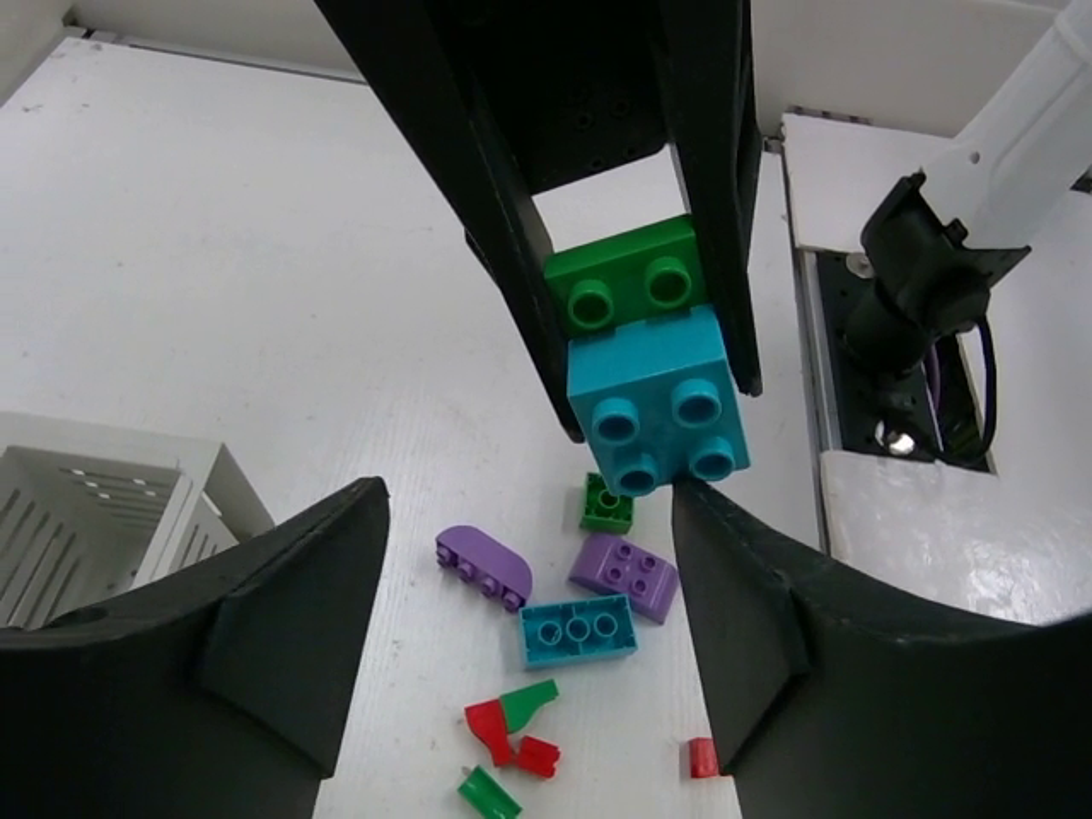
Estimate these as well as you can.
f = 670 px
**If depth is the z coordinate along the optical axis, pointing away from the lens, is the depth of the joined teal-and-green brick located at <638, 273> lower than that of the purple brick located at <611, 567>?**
Yes.

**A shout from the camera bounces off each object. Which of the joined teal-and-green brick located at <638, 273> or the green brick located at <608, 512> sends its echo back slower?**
The green brick.

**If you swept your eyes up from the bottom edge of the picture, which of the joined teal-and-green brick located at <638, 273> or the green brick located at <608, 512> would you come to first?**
The green brick.

